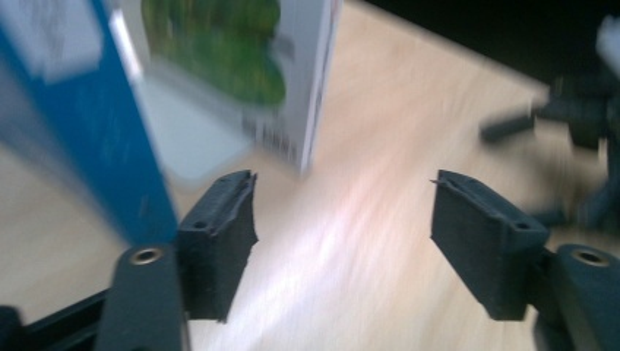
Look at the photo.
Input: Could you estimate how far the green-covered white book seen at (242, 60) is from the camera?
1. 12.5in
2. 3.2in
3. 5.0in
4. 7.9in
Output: 4
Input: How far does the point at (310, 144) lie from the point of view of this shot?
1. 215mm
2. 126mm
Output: 1
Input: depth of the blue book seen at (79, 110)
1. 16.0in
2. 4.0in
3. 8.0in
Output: 2
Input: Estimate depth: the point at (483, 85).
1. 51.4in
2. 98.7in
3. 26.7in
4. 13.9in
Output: 4
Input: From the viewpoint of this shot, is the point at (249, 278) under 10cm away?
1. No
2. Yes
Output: 1
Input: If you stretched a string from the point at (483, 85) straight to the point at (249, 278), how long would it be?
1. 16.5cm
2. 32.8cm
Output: 2
